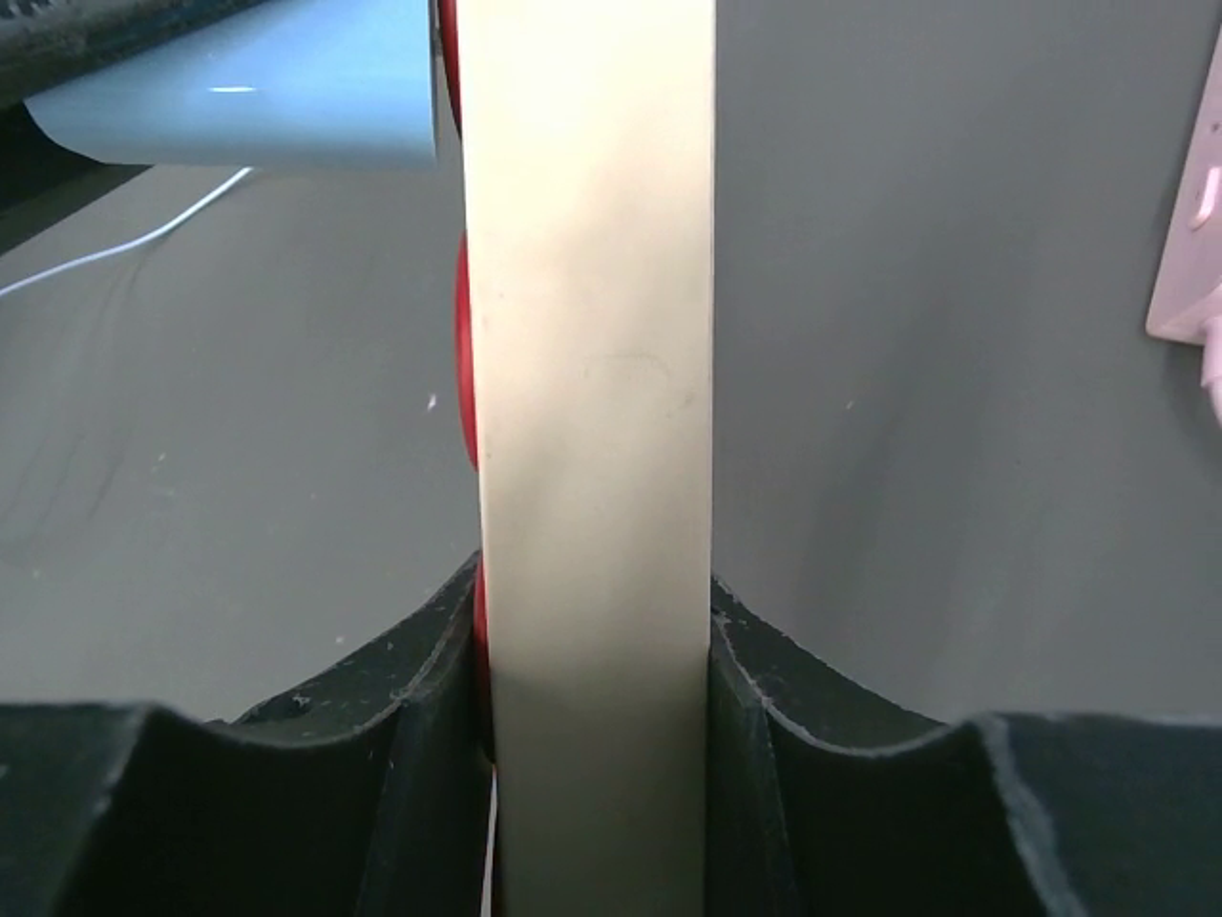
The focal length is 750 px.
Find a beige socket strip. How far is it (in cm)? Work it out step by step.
Position in the image: (587, 96)
Edge pixels: (480, 458), (709, 458)
Size in the image = 709 - 480 = 229 px
True size ≈ 2.8 cm
Depth = focal length * true size / size in the image = 750 * 2.8 / 229 = 9.2 cm
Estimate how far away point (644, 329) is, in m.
0.09
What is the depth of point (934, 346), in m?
0.26
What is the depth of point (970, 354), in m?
0.26
